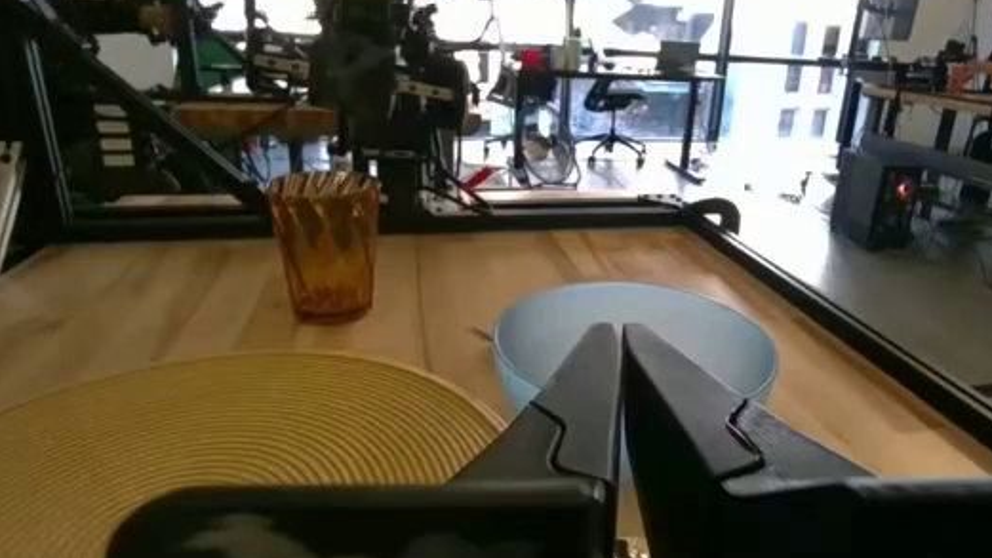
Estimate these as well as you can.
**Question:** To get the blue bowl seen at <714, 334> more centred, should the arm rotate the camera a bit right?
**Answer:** Yes

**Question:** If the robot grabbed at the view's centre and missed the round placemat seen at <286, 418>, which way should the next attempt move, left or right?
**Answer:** Left

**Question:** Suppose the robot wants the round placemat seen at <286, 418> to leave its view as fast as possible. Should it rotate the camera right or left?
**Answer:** Right

